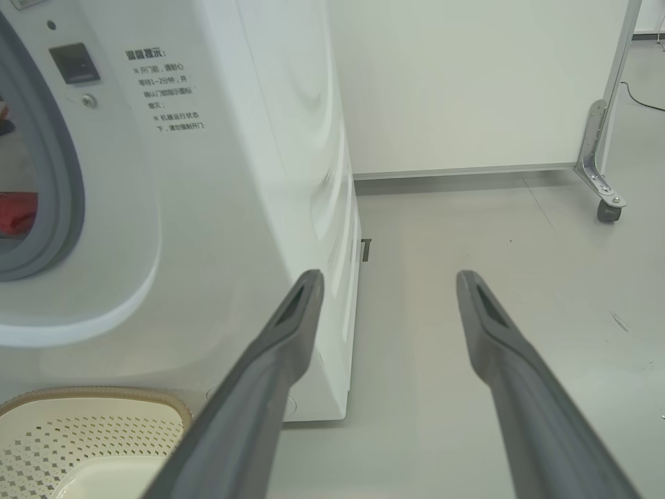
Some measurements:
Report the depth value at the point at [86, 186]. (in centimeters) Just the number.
26.7
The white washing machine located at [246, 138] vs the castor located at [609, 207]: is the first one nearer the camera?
Yes.
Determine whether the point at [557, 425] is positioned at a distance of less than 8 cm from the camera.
Yes.
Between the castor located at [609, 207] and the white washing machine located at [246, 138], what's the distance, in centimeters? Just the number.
76.9
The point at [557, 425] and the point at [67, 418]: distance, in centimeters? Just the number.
54.3
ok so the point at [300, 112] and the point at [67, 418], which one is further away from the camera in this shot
point at [67, 418]
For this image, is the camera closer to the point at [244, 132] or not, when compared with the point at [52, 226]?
Yes.
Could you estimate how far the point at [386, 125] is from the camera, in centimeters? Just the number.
77.7
